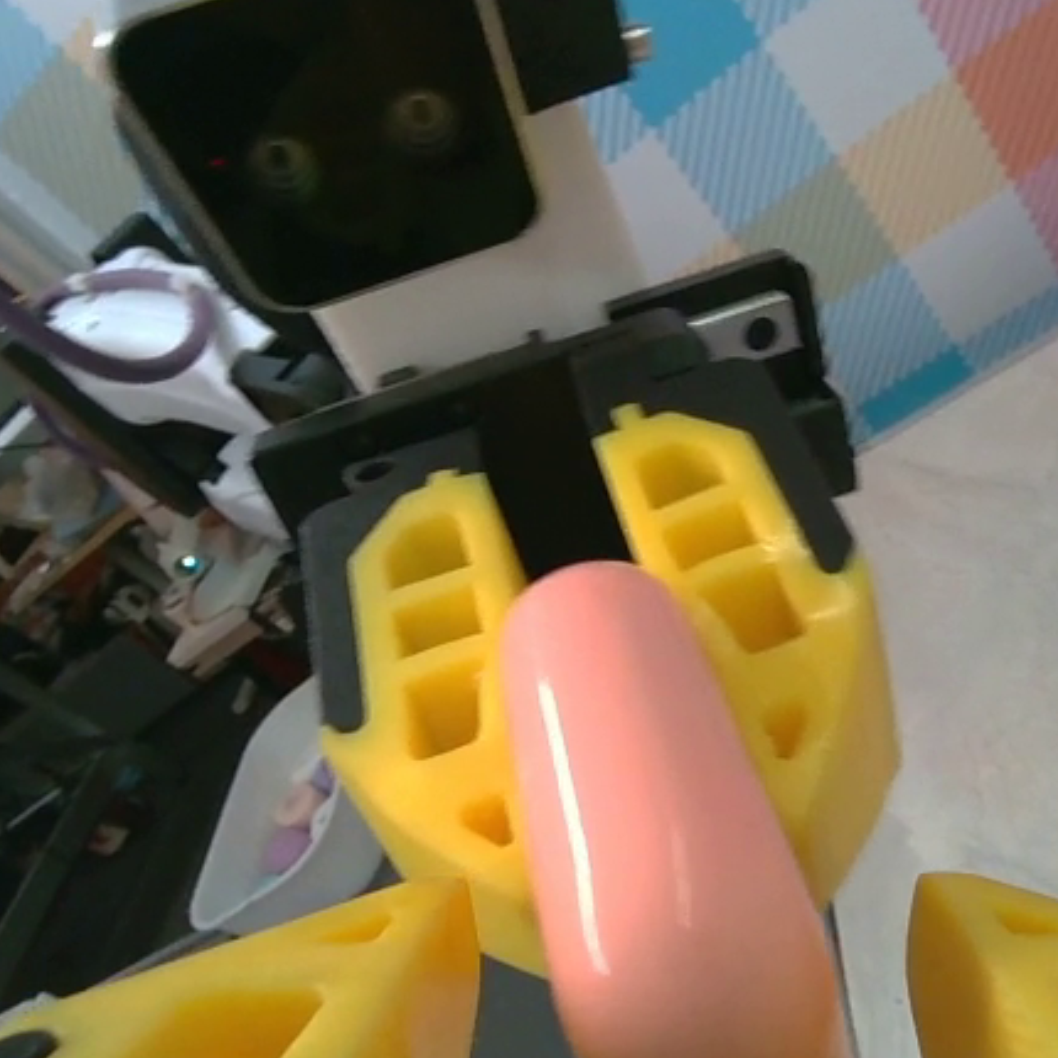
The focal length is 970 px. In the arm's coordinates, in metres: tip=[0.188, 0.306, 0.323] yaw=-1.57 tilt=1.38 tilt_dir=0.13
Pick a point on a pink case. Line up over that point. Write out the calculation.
Pink case: pixel (663, 879)
Spot straight below the gripper: (690, 926)
Error right in the image ≈ 0.013 m (as if seen from straight overhead; perspective puts the point's pixel left of the landing spot)
Error up in the image ≈ -0.011 m (as if seen from straight overhead; perspective puts the point's pixel above the landing spot)
Image right, in the arm's axes = (cos(yaw), sin(yaw)) = (cos(-1.57), sin(-1.57)) = (0.001, -1.000)
Image up, in the arm's axes = (-sin(yaw), cos(yaw)) = (1.000, 0.001)
Move = error right × image right + error up × image up = 0.013 × (0.001, -1.000) + (-0.011) × (1.000, 0.001) = (-0.011, -0.013) m
New position = tip + move = (0.188, 0.306) + (-0.011, -0.013) = (0.177, 0.293) m
Length of the move = √((-0.011)² + (-0.013)²) = 0.017 m
Already lined up (within 0.02 m)? 0.017 < 0.02, so yes
